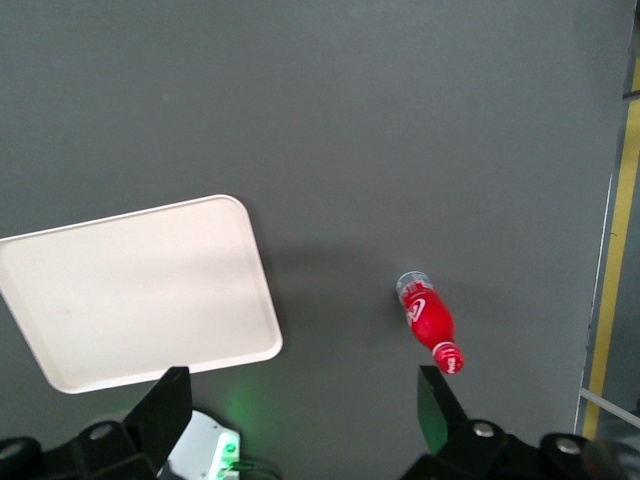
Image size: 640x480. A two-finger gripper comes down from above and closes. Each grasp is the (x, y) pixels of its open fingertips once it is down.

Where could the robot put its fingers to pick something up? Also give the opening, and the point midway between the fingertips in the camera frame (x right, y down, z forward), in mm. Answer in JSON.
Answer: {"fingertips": [[423, 356], [462, 337]], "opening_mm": 48, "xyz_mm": [131, 119, 428]}

